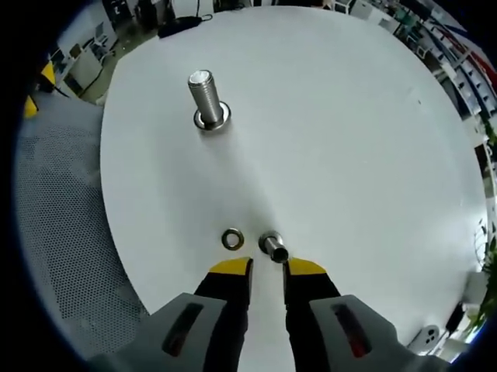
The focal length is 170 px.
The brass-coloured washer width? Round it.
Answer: ~2cm
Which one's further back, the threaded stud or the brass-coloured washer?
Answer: the brass-coloured washer
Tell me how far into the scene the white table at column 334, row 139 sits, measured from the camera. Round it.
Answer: ~16cm
